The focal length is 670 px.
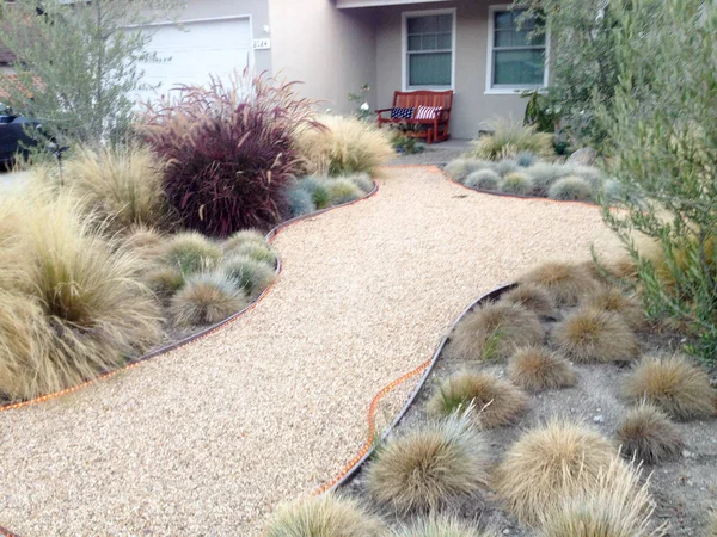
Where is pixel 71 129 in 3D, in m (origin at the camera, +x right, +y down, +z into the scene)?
(-3.00, -1.45, 7.03)

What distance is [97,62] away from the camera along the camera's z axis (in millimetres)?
7074

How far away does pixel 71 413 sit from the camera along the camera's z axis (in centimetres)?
355

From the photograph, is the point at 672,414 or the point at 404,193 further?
the point at 404,193

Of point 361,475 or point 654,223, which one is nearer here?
point 361,475

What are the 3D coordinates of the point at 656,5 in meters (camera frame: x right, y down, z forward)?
(1.45, -1.28, 3.27)

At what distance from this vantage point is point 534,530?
249 cm

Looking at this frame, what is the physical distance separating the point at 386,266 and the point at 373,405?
7.45 ft

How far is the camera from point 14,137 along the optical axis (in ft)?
39.5

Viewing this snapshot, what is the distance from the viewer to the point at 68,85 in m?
6.70

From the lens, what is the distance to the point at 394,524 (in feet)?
8.51

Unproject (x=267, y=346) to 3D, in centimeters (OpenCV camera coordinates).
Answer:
(-59, 50, 432)

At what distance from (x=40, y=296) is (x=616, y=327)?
3.39 m

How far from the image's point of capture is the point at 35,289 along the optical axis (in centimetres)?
397

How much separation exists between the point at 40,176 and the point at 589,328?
4887 millimetres

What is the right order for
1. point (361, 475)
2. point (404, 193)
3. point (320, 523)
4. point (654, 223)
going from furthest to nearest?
point (404, 193) → point (654, 223) → point (361, 475) → point (320, 523)

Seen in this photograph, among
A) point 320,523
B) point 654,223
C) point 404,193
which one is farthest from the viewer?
point 404,193

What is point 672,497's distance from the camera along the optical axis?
2.65 meters

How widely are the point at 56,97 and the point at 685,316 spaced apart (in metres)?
6.16

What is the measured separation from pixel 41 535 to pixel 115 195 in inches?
168

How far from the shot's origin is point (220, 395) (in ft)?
12.3

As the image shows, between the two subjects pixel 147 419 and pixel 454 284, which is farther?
pixel 454 284

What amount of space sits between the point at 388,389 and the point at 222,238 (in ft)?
11.5
